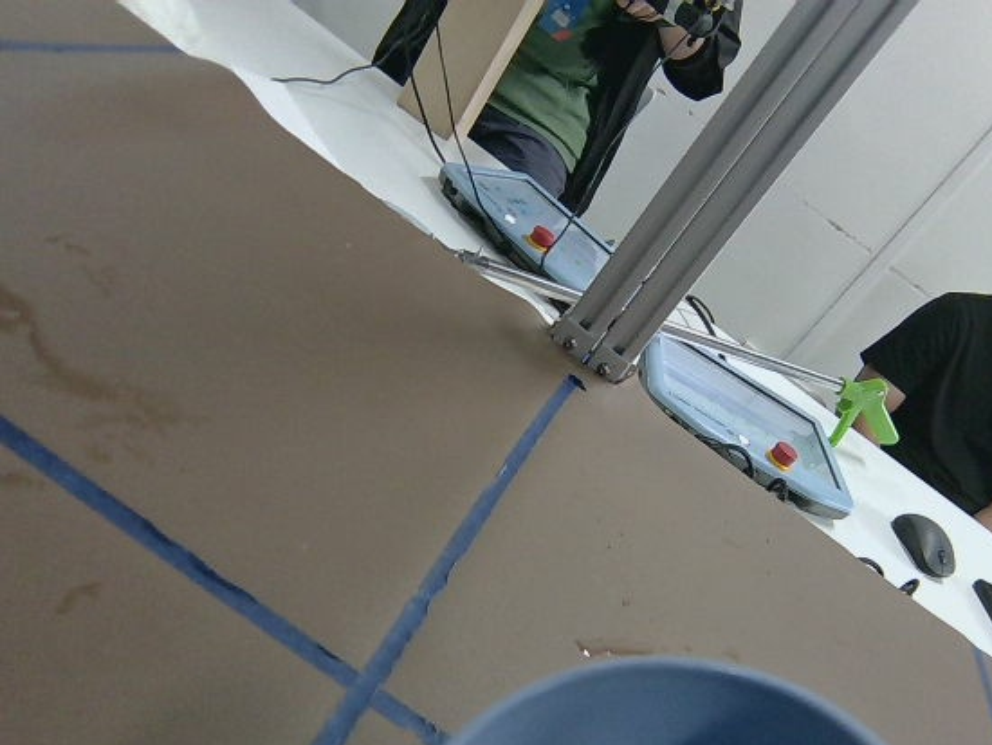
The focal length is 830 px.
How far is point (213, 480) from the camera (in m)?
0.345
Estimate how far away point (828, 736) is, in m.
0.204
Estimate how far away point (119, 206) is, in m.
0.448
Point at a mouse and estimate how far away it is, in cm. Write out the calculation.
Position in the image: (924, 540)
Endpoints: (907, 514), (948, 575)
Size in the image = √((948 − 907)² + (575 − 514)²) = 73 px
Actual size ≈ 9.2 cm
Depth = focal length × actual size / size in the image = 830 × 9.2 / 73 = 104.6 cm
